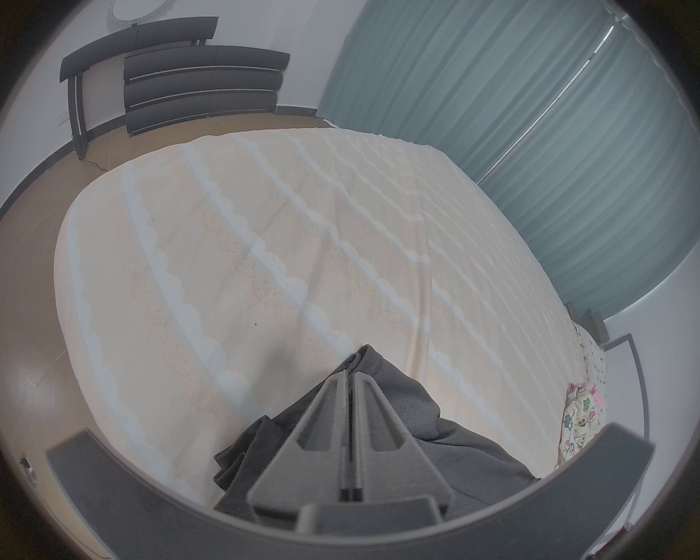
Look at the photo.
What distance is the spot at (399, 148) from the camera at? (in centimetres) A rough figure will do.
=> The spot at (399, 148) sits about 49 cm away.
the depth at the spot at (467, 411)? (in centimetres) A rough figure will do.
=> 16 cm or so.
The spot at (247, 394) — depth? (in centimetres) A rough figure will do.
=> I'd estimate 10 cm.
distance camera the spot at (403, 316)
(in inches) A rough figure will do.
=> Somewhere near 7 in.
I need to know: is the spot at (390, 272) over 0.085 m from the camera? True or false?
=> True
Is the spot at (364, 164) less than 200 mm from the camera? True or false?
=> False
